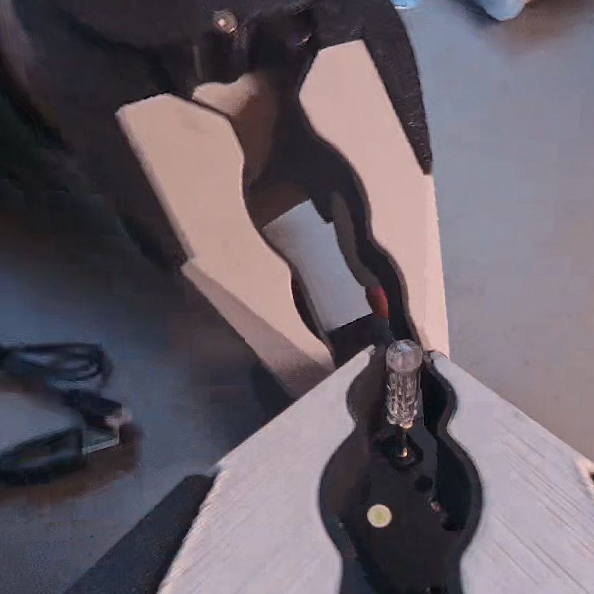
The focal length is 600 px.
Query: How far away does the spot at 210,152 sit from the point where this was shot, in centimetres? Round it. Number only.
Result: 17
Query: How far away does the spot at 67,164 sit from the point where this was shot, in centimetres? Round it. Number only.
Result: 33
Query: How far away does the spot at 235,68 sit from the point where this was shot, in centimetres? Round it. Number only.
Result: 19
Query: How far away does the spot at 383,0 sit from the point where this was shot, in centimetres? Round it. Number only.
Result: 19
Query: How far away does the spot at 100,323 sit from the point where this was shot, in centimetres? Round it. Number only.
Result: 27
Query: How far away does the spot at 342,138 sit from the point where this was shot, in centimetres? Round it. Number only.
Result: 18
